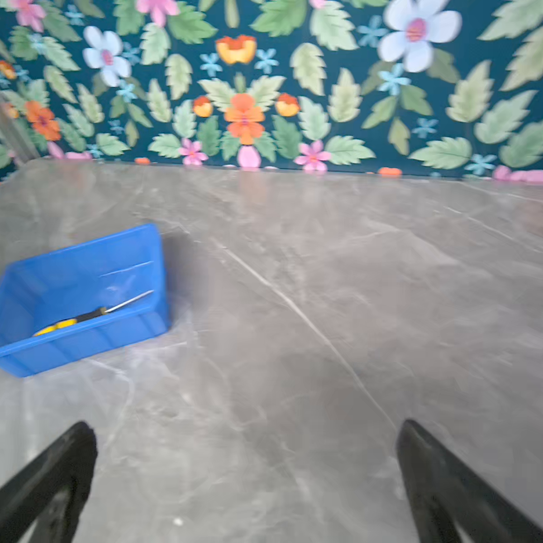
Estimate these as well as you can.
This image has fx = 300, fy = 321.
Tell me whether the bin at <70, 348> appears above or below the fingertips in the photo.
above
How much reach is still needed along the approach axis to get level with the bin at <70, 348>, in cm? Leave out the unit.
19.7
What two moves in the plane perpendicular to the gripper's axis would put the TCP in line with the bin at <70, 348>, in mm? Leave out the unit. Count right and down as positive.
-184, 142
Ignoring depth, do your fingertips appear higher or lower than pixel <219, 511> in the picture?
higher
